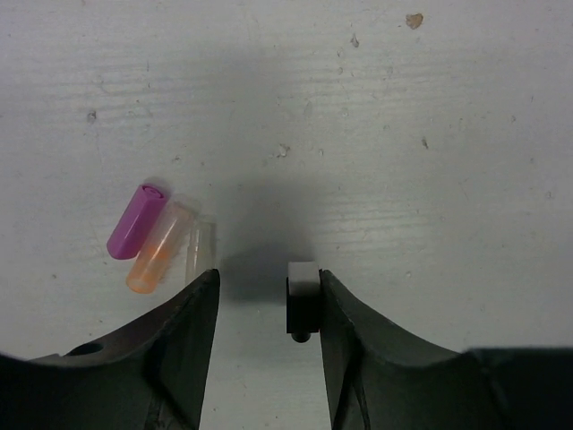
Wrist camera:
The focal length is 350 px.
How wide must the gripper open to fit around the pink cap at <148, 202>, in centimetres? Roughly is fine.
That'd be about 1 centimetre.
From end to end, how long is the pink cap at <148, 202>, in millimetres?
I'd say 33 millimetres.
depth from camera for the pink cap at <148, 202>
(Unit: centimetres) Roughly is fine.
Somewhere near 14 centimetres.
